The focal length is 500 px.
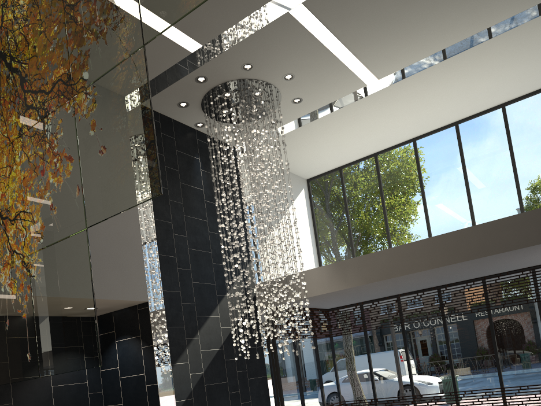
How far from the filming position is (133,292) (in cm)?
699

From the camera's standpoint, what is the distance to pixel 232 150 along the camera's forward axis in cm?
787

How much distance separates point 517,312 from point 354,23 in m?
5.74

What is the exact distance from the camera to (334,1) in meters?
6.91

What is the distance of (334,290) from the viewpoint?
870 cm

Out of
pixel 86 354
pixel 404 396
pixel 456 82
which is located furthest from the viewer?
pixel 404 396

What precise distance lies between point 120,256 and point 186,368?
193 cm

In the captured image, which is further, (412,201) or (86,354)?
(412,201)

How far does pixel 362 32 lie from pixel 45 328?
21.2 feet

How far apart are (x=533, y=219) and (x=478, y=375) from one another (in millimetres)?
3606

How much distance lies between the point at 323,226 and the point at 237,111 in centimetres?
388

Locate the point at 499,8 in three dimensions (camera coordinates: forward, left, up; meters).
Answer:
(7.47, -3.08, 2.52)

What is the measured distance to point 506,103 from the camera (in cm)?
999

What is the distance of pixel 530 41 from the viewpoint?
8288mm

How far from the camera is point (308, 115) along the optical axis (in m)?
9.48

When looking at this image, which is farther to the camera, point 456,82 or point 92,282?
point 456,82

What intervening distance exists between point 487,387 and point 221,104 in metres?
7.01

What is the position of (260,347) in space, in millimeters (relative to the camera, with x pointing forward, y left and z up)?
(8923, 182, -2632)

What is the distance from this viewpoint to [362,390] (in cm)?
1036

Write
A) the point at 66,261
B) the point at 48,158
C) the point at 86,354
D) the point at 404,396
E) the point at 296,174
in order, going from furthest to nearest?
the point at 296,174
the point at 404,396
the point at 48,158
the point at 66,261
the point at 86,354

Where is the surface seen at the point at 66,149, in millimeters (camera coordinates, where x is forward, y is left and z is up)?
(2247, 866, 215)

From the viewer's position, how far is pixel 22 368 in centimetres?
223

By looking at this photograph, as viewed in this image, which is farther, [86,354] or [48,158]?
[48,158]
